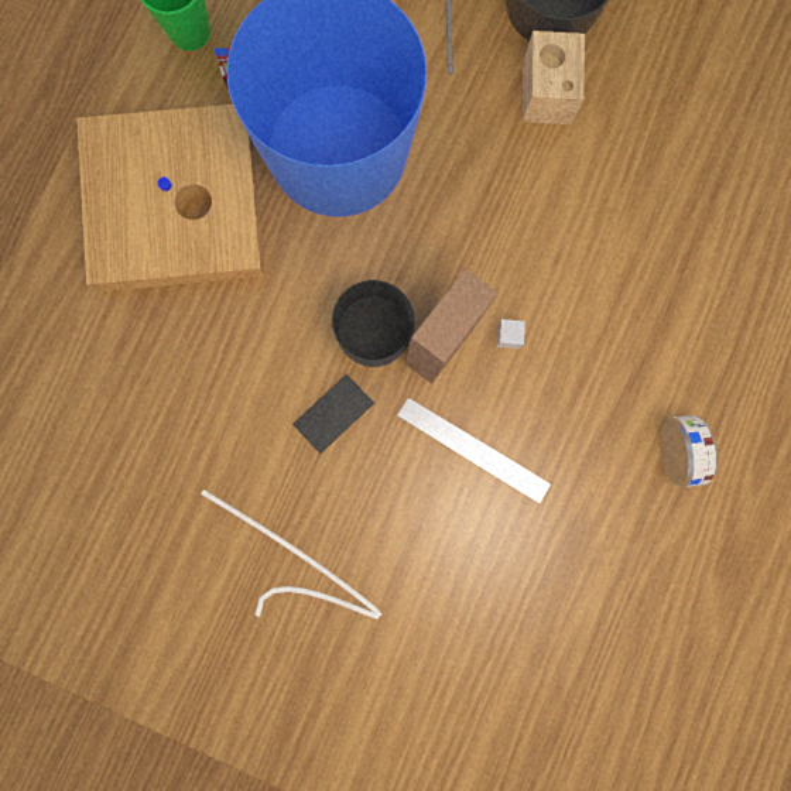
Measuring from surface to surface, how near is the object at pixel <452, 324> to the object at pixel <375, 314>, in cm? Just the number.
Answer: 0.8
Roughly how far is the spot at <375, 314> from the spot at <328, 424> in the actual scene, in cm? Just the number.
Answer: 15.3
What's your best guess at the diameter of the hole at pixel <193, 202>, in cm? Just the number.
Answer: 4.7
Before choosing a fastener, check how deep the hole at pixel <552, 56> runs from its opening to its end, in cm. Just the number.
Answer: 2.3
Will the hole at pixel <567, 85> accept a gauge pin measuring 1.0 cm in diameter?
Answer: yes
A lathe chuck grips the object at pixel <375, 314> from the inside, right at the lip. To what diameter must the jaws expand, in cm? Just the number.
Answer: 9.5
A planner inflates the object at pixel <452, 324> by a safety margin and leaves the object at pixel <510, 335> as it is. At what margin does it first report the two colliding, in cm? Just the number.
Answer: 3.0
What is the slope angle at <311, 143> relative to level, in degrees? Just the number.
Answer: 0
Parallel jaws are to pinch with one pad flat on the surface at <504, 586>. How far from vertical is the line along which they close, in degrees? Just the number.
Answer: 0
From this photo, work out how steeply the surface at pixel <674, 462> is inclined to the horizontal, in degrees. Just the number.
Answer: 90
